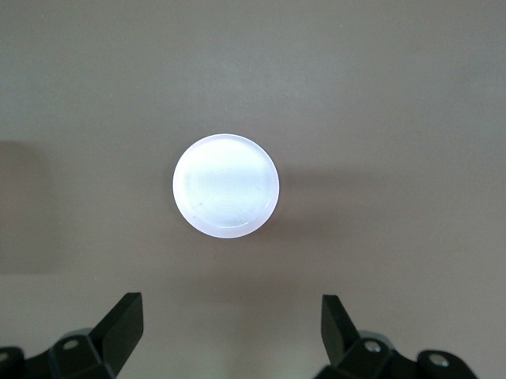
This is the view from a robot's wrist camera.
Input: With 0.2 m more along my pointing direction, would I still be short of the pink plate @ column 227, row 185? Answer yes or no.
Output: Yes
Input: From what the wrist cam shows, up or down to be dead-on the pink plate?
Output: Up
Input: What is the lateral distance, with direction, from the gripper tips to the pink plate? No need to be exact.
Output: Left by 0.03 m
